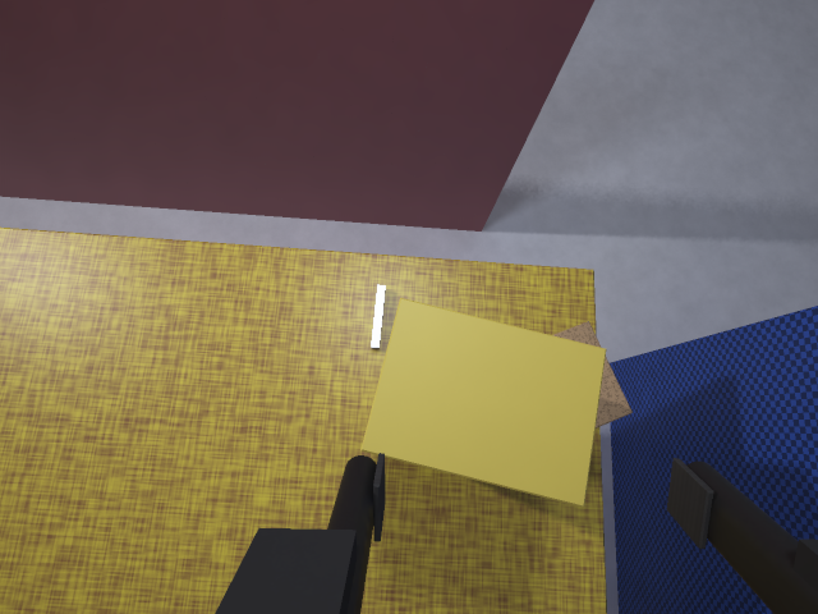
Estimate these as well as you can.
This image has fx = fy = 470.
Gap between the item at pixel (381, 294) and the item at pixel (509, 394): 1.9 cm
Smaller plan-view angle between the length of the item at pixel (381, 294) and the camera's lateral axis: 85 degrees
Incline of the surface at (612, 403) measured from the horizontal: 0 degrees
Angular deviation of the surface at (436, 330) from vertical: 90 degrees
